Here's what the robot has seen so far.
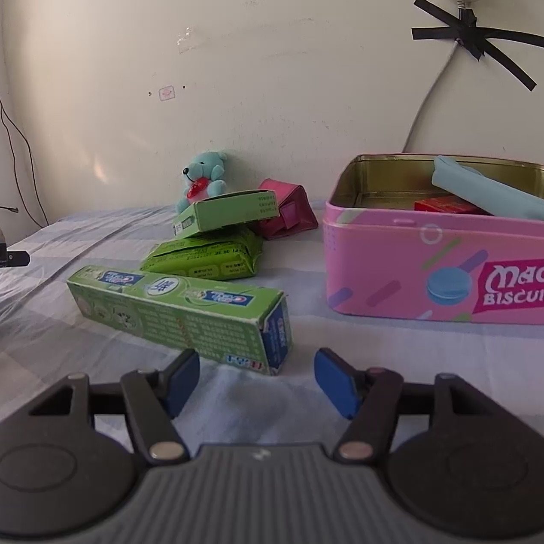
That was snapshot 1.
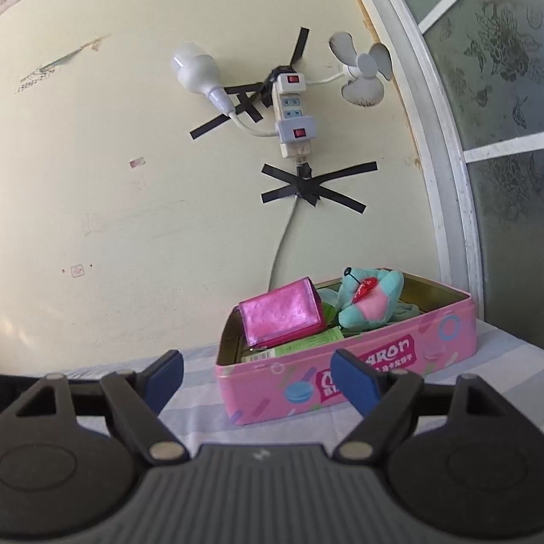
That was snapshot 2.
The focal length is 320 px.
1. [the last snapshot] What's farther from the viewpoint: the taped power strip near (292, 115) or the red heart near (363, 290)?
taped power strip
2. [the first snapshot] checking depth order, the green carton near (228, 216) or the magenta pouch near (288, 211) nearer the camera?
green carton
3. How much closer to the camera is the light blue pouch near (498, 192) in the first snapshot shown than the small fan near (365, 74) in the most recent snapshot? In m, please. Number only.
0.141
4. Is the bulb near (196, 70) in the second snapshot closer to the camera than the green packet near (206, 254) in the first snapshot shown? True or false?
False.
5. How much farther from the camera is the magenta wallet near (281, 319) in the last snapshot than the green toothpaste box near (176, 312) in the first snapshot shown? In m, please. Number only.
0.208
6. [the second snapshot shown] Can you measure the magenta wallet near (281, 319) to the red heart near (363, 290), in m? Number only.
0.106
